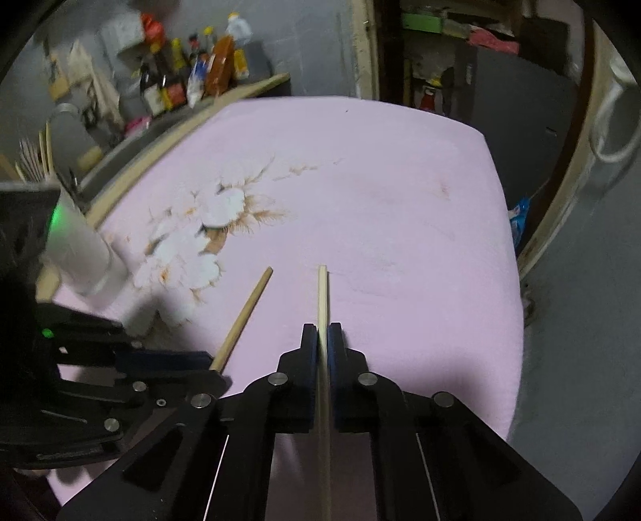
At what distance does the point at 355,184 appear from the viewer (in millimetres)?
200

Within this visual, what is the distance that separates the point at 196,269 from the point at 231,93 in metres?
0.598

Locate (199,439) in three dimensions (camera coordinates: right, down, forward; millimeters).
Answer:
(-33, 48, 50)

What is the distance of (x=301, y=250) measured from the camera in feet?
0.555

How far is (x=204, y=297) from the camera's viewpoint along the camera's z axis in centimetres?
16.0

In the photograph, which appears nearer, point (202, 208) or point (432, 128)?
point (202, 208)

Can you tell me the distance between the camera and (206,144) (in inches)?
12.25

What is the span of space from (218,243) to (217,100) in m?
0.551

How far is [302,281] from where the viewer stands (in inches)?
6.08

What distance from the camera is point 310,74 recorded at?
1.825 ft

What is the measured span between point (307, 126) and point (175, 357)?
0.293 meters

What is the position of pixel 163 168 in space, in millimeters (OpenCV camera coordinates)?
(-237, -153, 303)

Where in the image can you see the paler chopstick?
(323, 291)

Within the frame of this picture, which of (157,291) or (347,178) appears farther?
(347,178)

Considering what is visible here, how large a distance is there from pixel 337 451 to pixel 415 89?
6.075ft

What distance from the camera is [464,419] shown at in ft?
0.180

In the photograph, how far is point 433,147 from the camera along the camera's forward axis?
226mm

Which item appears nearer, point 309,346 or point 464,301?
point 309,346
